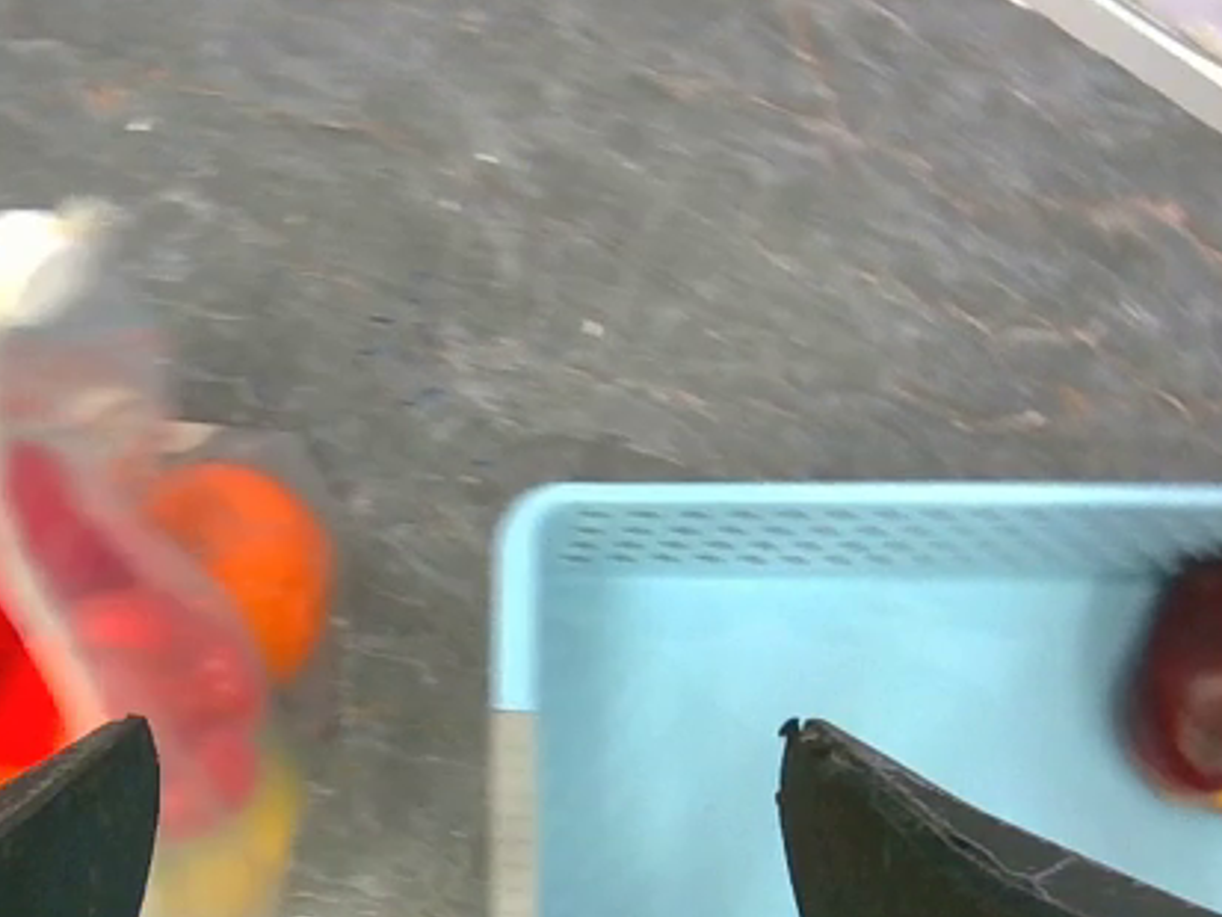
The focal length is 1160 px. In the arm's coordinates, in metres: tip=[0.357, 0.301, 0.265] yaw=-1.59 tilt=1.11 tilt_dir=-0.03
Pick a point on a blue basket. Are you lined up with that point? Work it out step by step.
Blue basket: at (957, 622)
Spot straight below the gripper: (447, 814)
Offset right in the picture ≈ 0.180 m
Offset up in the picture ≈ 0.066 m
Picture right, in the arm's axes = (cos(yaw), sin(yaw)) = (cos(-1.59), sin(-1.59)) = (-0.019, -1.000)
Picture up, in the arm's axes = (-sin(yaw), cos(yaw)) = (1.000, -0.019)
Move = offset right × picture right + offset up × picture up = 0.180 × (-0.019, -1.000) + 0.066 × (1.000, -0.019) = (0.063, -0.181) m
New position = tip + move = (0.357, 0.301) + (0.063, -0.181) = (0.420, 0.120) m
Length of the move = √(0.063² + (-0.181)²) = 0.192 m
Lined up (within 0.02 m)? 0.192 ≥ 0.02, so no
